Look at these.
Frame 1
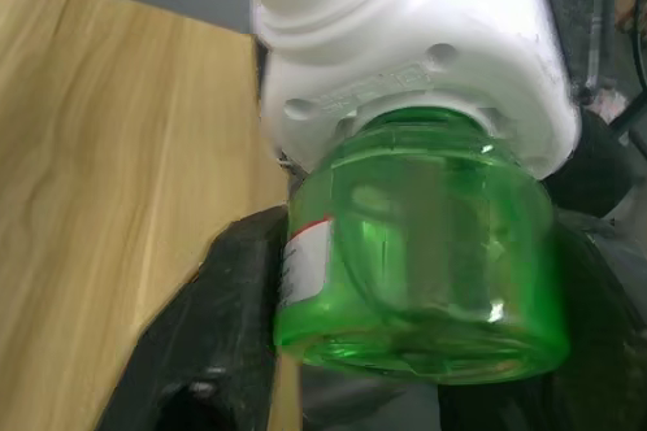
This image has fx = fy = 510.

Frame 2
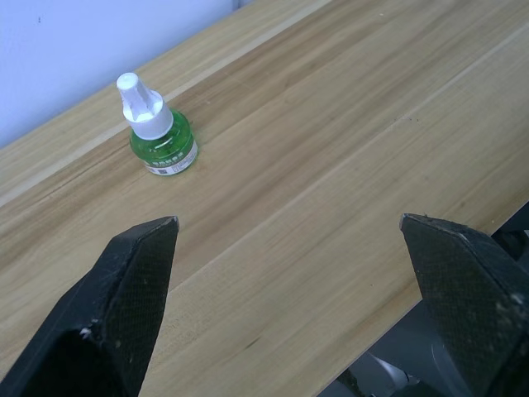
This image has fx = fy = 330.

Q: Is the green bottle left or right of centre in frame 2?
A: left
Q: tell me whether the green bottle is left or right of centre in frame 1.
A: right
